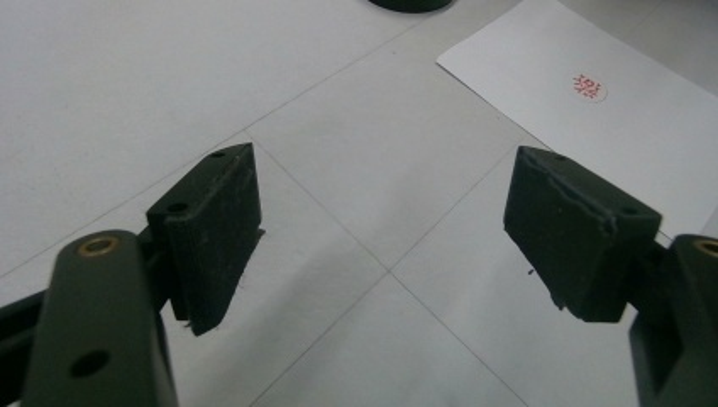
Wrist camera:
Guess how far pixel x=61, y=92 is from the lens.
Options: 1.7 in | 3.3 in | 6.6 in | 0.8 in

6.6 in

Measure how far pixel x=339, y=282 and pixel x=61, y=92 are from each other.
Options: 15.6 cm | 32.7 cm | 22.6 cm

15.6 cm

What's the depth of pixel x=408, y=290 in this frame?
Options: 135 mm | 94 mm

135 mm

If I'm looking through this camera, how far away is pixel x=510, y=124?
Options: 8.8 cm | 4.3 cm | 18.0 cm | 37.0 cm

18.0 cm

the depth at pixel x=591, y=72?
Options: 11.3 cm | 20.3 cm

20.3 cm

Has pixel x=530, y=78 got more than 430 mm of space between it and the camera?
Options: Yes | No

No

